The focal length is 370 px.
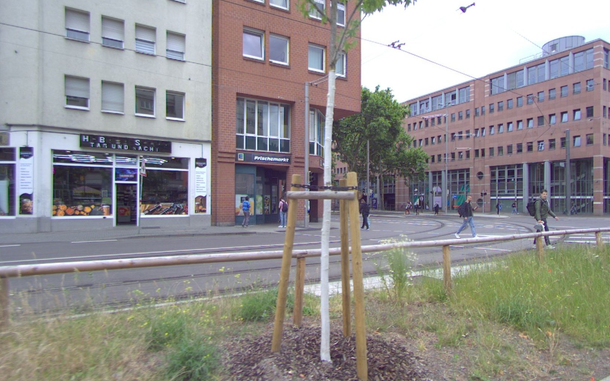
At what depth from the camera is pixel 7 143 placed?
52.4ft

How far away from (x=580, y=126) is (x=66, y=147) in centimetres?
5296

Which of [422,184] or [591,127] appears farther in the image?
[422,184]

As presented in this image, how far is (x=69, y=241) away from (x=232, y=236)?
5622mm

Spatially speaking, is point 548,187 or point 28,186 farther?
point 548,187

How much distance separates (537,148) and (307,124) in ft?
131

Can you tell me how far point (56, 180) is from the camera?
20.0 metres

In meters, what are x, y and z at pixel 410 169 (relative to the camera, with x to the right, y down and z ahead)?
(16.55, -3.17, 57.45)

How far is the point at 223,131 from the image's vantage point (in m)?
20.3

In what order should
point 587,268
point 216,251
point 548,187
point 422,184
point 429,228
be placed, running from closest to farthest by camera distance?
point 587,268, point 216,251, point 429,228, point 548,187, point 422,184

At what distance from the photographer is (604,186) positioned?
47560mm

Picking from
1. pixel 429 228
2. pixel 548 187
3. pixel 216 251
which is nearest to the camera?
pixel 216 251

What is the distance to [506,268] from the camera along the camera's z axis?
490 centimetres

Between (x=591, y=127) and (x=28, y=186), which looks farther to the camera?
(x=591, y=127)

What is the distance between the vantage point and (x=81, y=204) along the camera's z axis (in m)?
17.0

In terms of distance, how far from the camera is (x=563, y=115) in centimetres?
4653

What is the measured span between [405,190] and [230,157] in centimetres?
5456

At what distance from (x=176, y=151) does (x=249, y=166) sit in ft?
14.3

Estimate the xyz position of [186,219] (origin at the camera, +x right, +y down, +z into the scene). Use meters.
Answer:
(-6.26, 1.47, 19.34)

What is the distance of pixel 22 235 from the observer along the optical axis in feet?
47.7

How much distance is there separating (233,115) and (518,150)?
4578cm

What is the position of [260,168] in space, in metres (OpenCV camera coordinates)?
(-2.79, -1.33, 23.10)

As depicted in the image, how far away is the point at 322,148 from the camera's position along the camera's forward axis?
10.1ft
